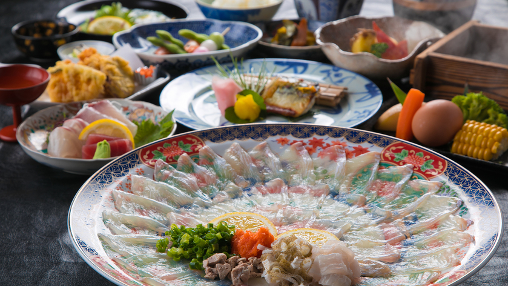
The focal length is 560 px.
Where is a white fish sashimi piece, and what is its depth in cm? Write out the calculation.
Position in the image: (161, 192)
Edge pixels: (132, 182), (206, 205)
Apparent size = sqrt((206 - 132)^2 + (205 - 182)^2) = 77 px
Actual size: about 6.4 cm
Distance = focal length * actual size / apparent size = 560 * 6.4 / 77 = 46.5 cm
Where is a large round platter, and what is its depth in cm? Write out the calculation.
Position in the image: (209, 115)
Edge pixels: (160, 99), (379, 93)
Apparent size = sqrt((379 - 160)^2 + (99 - 93)^2) = 219 px
Actual size: about 25.5 cm
Distance = focal length * actual size / apparent size = 560 * 25.5 / 219 = 65.2 cm
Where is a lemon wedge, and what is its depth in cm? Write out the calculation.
Position in the image: (246, 221)
Edge pixels: (212, 219), (274, 225)
Apparent size = sqrt((274 - 212)^2 + (225 - 219)^2) = 62 px
Actual size: about 4.9 cm
Distance = focal length * actual size / apparent size = 560 * 4.9 / 62 = 44.3 cm
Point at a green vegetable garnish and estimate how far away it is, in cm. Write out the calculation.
Position in the image: (197, 242)
Edge pixels: (157, 248), (232, 237)
Apparent size = sqrt((232 - 157)^2 + (248 - 237)^2) = 76 px
Actual size: about 5.5 cm
Distance = focal length * actual size / apparent size = 560 * 5.5 / 76 = 40.5 cm
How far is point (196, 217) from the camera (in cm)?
44.9
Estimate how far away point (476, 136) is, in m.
0.532
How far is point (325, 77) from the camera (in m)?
0.692
